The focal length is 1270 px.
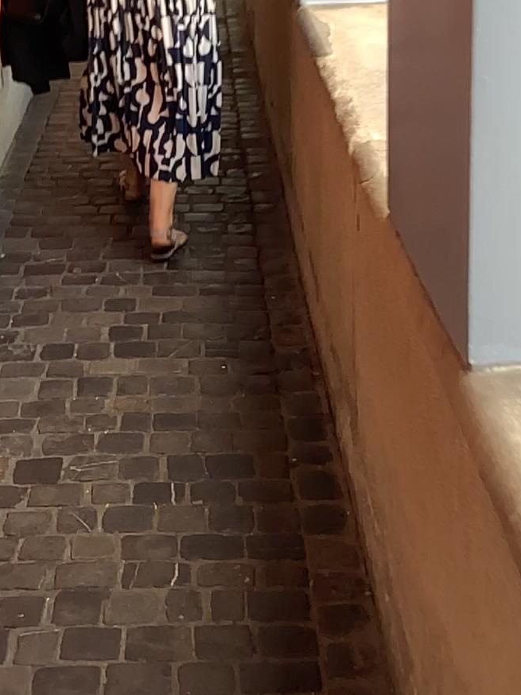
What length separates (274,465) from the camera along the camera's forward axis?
2.74m

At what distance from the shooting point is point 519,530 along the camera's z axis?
1.26 metres

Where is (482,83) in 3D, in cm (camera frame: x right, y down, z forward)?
(23, -27, 131)

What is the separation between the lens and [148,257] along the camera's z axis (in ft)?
12.4

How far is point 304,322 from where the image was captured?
10.9 ft

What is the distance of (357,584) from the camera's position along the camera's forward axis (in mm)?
2362

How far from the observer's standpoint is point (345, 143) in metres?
3.17

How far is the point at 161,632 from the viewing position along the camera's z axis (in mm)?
2249

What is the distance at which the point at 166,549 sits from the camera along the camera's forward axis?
8.08 feet

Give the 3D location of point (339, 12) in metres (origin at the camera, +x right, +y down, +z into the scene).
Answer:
(0.21, -0.88, 3.30)

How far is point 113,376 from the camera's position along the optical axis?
121 inches

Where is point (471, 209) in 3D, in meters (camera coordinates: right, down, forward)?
(0.23, -0.15, 1.38)
